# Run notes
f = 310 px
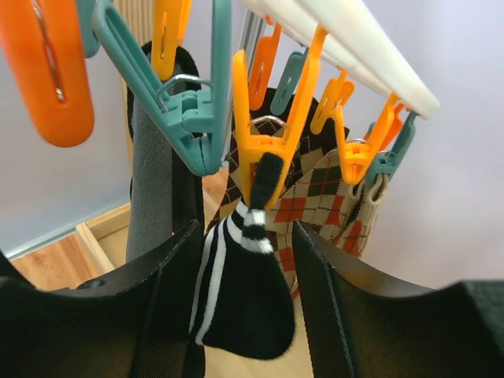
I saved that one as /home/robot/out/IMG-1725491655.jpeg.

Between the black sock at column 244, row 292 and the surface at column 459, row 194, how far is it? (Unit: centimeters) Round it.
48
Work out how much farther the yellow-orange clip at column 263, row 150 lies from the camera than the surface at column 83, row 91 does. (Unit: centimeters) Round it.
2
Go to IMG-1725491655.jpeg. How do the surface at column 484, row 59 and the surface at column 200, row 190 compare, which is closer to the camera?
surface at column 200, row 190
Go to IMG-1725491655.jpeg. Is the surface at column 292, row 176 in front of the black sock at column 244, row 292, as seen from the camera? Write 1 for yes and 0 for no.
0
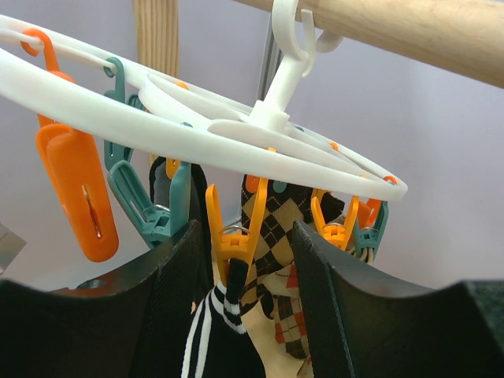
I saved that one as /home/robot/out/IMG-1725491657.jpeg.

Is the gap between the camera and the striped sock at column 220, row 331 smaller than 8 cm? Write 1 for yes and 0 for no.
0
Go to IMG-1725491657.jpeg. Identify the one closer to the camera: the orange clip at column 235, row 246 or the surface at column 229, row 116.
orange clip at column 235, row 246
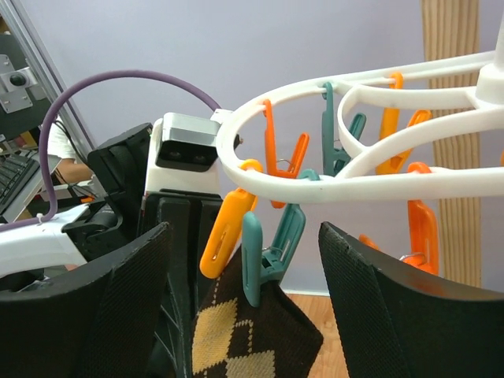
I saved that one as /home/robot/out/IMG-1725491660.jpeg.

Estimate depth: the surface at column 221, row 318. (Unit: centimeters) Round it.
17
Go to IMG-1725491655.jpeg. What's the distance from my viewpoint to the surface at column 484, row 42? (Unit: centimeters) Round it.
38
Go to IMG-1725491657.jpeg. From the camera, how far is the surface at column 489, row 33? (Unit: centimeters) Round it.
11
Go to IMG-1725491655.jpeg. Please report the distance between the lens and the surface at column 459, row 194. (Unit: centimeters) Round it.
47
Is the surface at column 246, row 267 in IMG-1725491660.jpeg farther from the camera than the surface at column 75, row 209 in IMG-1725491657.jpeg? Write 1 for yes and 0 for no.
1
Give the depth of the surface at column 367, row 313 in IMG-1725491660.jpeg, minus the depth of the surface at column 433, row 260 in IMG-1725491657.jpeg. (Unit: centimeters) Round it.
-43
